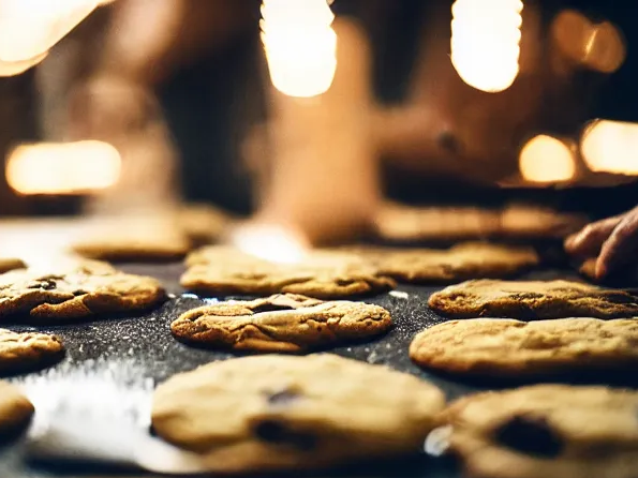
<question>how long is the thing, the cookie seen at [294, 413]
Answer in cm. No need to be exact. Leave out the unit.</question>
<answer>9</answer>
<question>How long is the chocolate chip seen at [530, 436], measured along its longest visible side? Answer in cm. No need to be exact. Leave out the unit.</question>
<answer>2</answer>
